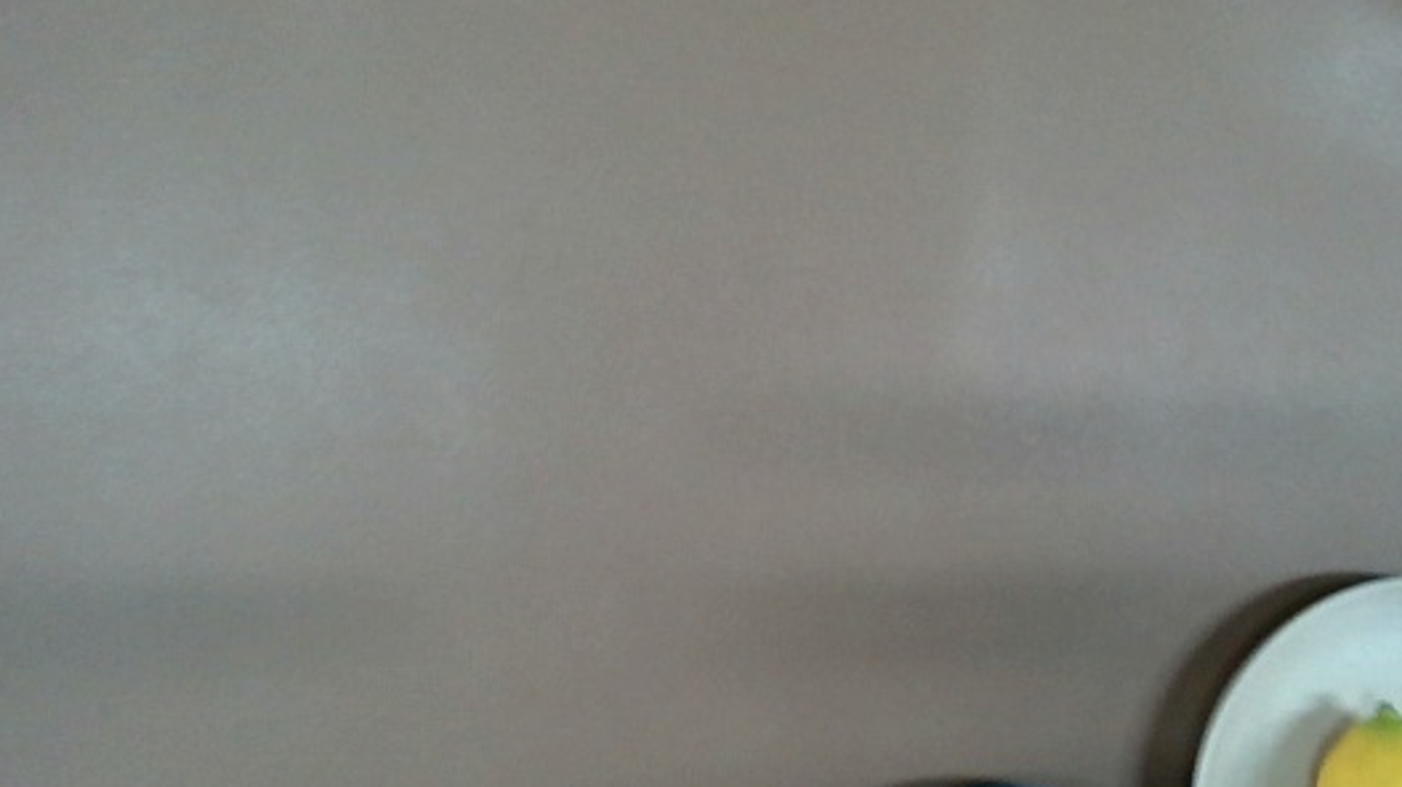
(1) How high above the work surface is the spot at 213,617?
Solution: 0.0 inches
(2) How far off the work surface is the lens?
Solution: 16.5 inches
